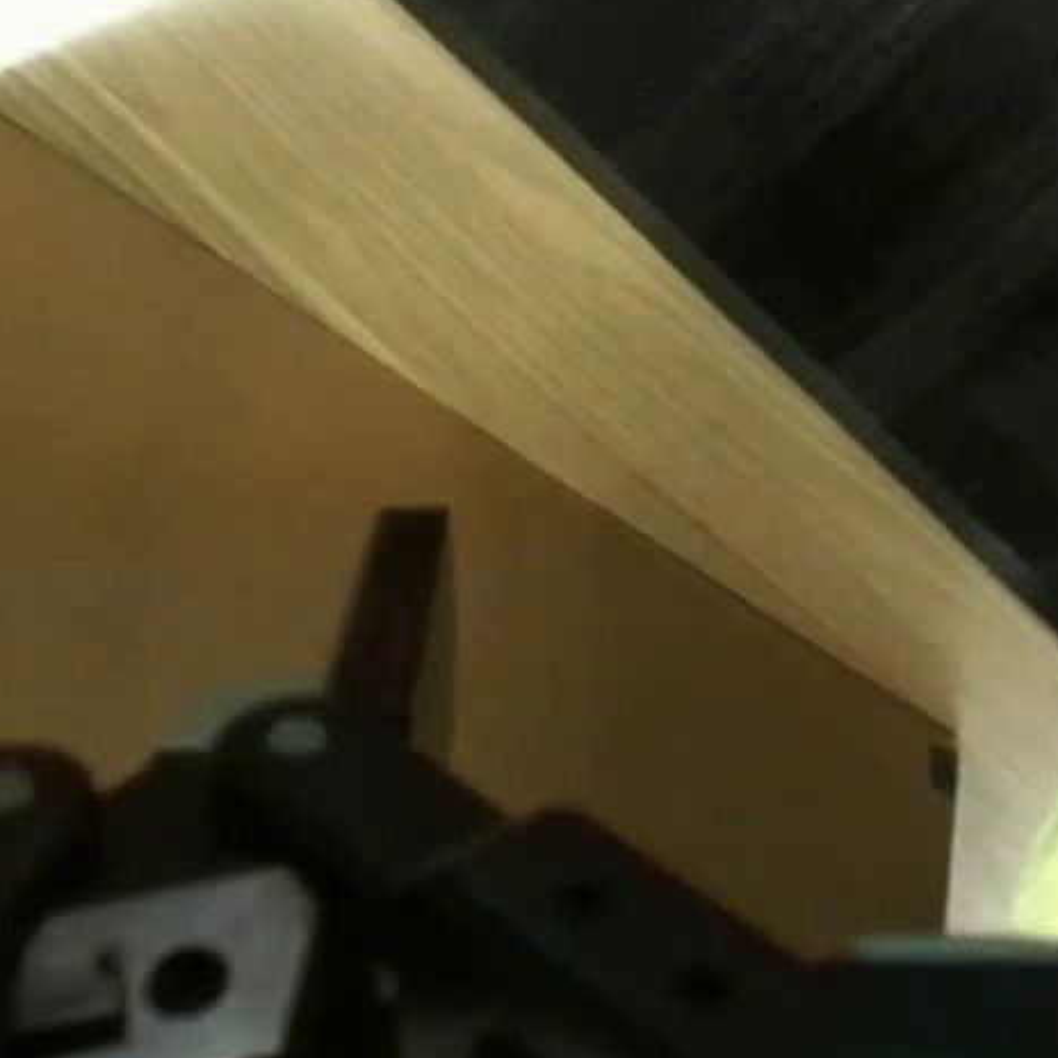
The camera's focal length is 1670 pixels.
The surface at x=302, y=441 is 6.9 centimetres above the tabletop.
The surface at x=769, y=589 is 0.0 centimetres above the tabletop.
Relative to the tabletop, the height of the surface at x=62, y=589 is 19.3 centimetres.
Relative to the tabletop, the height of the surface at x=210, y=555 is 14.6 centimetres.
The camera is 54.8 centimetres above the tabletop.
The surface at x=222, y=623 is 16.8 centimetres above the tabletop.
